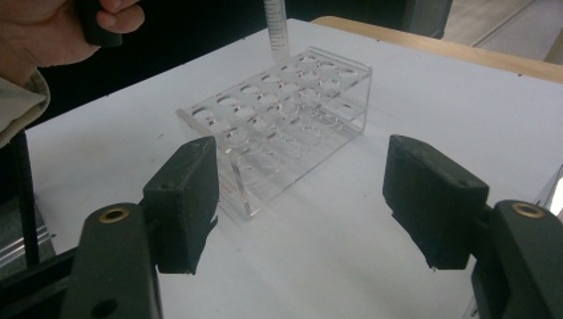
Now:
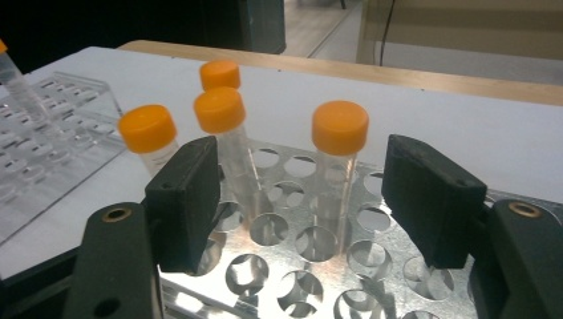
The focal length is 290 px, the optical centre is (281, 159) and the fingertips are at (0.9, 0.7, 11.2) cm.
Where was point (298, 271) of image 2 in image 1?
out of view
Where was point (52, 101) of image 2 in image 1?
[317, 79]
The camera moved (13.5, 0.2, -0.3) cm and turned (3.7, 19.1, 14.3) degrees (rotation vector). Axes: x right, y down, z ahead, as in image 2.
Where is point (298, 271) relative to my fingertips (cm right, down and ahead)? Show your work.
In image 1: out of view, so can't triangulate
Depth by eye ~ 12.1 cm
Right of the camera = (x - centre x) * depth / focal length = (298 - 281) * 12.1 / 290 = 0.7 cm
Down from the camera = (y - centre y) * depth / focal length = (271 - 159) * 12.1 / 290 = 4.7 cm
From the fingertips = (right, down, depth) - fingertips = (0.7, 4.7, 12.1) - (0.9, 0.7, 11.2) = (-0.2, 4.0, 0.9) cm
Between the fingers? no
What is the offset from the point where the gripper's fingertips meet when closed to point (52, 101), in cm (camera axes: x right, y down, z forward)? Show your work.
In image 1: (317, 79)
Lens distortion: small
With the camera's turn undone = (317, 79) rotated by (-3.7, -19.1, -14.3) degrees = (201, 103)
Disparity in x = 201 - 52 = 149 px
Pixels from centre = 201 - 281 = -80 px
Depth = (focal length * move right - pixels from centre * move ahead) / disparity = (290 * 13.5 - (-80) * (-0.3)) / 149 = (3915 - 24) / 149 = 3891 / 149 = 26.1 cm
Right of the camera ~ -20.8 cm
Down from the camera ~ -5.3 cm
From the fingertips = (right, down, depth) - fingertips = (-20.8, -5.3, 26.1) - (0.9, 0.7, 11.2) = (-21.7, -6.0, 14.9) cm
Between the fingers? no
